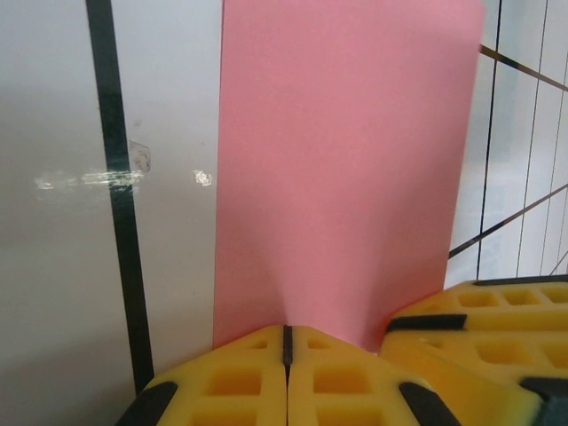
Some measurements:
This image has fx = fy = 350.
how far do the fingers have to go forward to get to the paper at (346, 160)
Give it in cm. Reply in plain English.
The paper at (346, 160) is 3.5 centimetres ahead.

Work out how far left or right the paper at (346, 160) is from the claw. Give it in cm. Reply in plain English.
Something like 1.8 centimetres right.

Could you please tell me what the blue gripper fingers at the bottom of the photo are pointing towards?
The gripper fingers are actually yellow, not blue, and they point towards the pink sheet.

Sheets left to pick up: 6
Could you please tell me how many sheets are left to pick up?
6 sheets

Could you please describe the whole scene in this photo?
A flat pink rectangular sheet lies on a glossy white surface marked with dark lines. Yellow gripper fingers with black parts reach in from the bottom of the view. Light reflects off the white surface on the left.

